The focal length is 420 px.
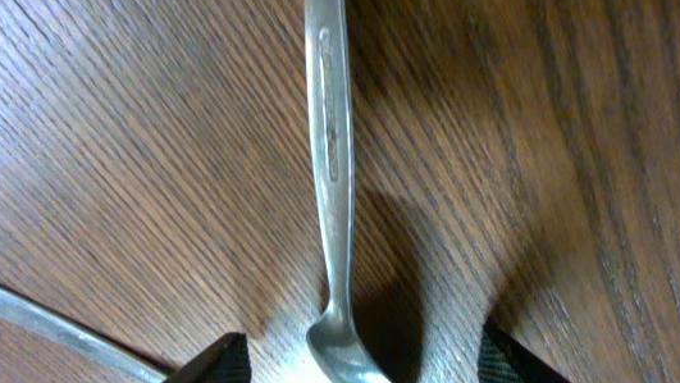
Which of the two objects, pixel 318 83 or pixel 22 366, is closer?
pixel 318 83

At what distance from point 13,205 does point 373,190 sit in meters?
0.08

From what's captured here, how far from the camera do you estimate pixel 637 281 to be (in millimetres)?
81

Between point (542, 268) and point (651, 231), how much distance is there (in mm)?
22

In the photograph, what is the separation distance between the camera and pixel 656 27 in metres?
0.06

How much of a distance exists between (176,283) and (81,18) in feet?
0.19

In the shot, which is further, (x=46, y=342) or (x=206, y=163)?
(x=46, y=342)

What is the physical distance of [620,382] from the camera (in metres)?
0.09

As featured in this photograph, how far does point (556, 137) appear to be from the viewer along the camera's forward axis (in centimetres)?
7.3

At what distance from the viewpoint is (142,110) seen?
8.3cm

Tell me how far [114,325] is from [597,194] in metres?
0.12

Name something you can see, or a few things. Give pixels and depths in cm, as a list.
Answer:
- loose metal spoon (329, 167): 8.1 cm

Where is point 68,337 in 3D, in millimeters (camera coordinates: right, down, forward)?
(-70, 38, 110)

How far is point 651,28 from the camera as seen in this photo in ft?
0.21

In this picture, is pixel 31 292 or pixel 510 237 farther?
pixel 31 292

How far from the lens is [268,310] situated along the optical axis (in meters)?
0.10

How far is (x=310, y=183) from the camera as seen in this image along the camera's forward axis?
84 mm

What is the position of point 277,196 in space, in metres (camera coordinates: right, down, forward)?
(-0.013, 0.001, 0.086)
